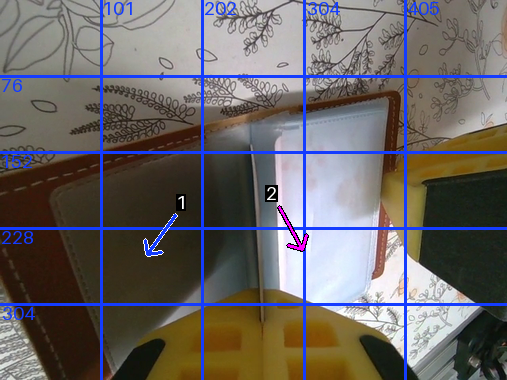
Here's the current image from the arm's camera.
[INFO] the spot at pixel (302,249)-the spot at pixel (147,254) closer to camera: the spot at pixel (147,254)
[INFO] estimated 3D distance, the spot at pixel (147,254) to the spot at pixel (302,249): 5.9 cm
